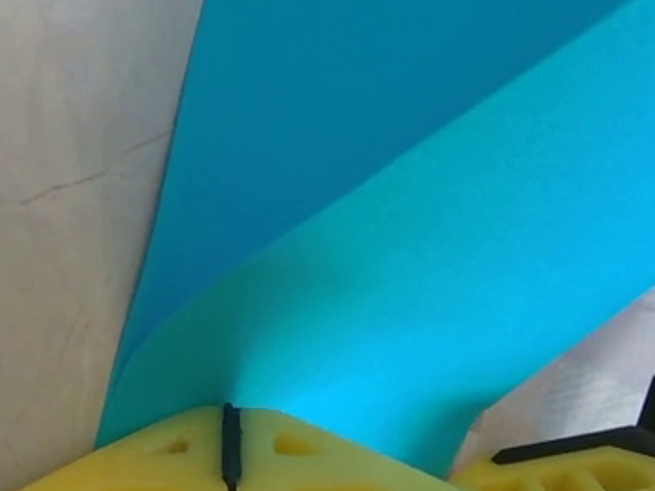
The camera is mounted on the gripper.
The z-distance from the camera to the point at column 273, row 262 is 3 inches.
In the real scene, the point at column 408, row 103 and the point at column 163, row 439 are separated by 2 inches, point to point.
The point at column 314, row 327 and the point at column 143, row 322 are 1 inch apart.
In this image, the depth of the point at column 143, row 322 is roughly 3 inches.
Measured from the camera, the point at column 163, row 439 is 3 inches away.
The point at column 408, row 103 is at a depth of 3 inches.
